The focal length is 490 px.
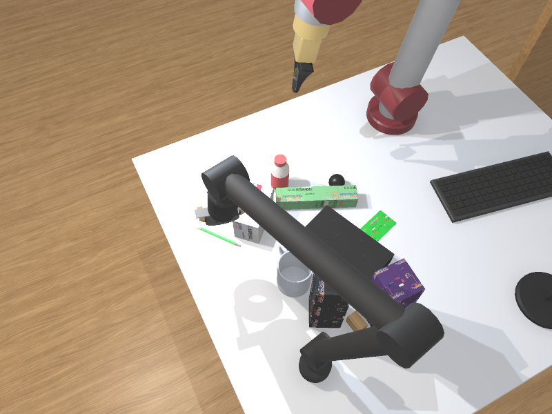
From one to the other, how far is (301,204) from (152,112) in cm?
167.4

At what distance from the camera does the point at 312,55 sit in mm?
1019

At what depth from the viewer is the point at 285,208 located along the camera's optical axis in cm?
126.0

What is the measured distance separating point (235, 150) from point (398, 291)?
0.636 metres

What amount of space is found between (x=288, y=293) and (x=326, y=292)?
20.3cm

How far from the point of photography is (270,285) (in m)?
1.157

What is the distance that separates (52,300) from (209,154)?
47.32 inches

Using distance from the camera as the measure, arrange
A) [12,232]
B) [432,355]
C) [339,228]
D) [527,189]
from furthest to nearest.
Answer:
[12,232]
[527,189]
[339,228]
[432,355]

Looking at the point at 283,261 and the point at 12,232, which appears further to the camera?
the point at 12,232

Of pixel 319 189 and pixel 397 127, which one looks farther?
pixel 397 127

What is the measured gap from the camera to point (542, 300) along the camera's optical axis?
1.126 metres

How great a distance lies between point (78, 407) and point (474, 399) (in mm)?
1492

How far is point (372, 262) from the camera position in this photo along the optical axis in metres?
1.143

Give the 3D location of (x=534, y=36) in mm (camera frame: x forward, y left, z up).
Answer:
(1831, -964, 634)

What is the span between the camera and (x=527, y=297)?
1.130m

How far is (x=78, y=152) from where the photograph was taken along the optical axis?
8.257 feet

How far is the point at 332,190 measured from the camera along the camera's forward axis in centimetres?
124.9

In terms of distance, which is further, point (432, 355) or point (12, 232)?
point (12, 232)

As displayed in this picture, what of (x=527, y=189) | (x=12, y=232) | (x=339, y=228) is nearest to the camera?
(x=339, y=228)

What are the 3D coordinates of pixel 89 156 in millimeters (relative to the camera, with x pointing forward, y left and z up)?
(2504, 952, 259)

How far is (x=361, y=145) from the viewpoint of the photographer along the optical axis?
54.31 inches

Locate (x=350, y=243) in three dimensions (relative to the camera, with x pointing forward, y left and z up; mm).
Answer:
(1169, -177, -86)

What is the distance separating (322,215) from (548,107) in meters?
1.784
